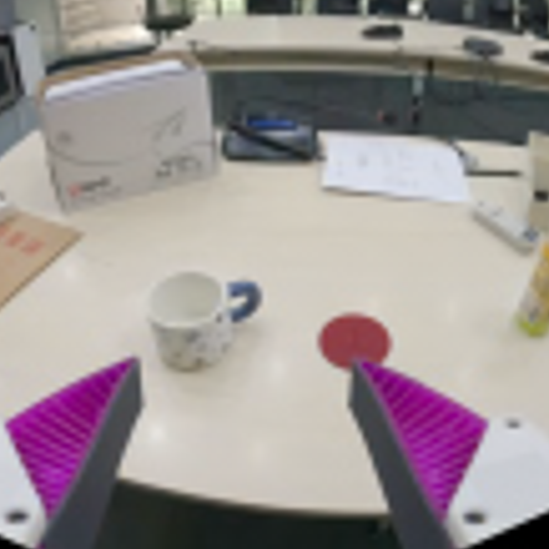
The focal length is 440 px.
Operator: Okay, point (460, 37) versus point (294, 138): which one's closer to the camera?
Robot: point (294, 138)
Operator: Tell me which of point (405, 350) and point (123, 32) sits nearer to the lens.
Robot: point (405, 350)
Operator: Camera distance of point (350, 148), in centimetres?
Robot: 91.2cm
